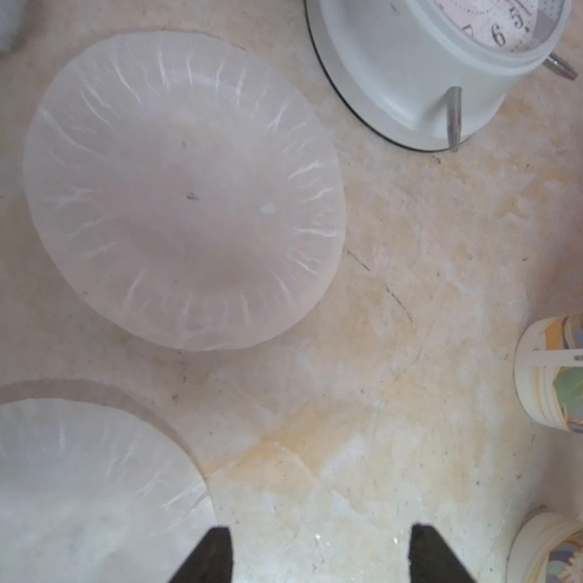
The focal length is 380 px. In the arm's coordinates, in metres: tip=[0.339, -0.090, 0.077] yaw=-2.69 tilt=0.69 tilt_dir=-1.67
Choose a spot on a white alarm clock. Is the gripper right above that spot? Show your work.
White alarm clock: pixel (423, 64)
Going straight down, the gripper lands at: (254, 478)
Gap right in the image ≈ 0.056 m
Gap up in the image ≈ 0.157 m
Image right, in the arm's axes = (cos(yaw), sin(yaw)) = (cos(-2.69), sin(-2.69)) = (-0.900, -0.436)
Image up, in the arm's axes = (-sin(yaw), cos(yaw)) = (0.436, -0.900)
Move = gap right * image right + gap up * image up = 0.056 * (-0.900, -0.436) + 0.157 * (0.436, -0.900) = (0.018, -0.166) m
Target = tip + move = (0.339, -0.090) + (0.018, -0.166) = (0.357, -0.256) m
Distance to move = sqrt(0.018^2 + (-0.166)^2) = 0.167 m
Lined up (within 0.02 m)? 0.167 >= 0.02, so no
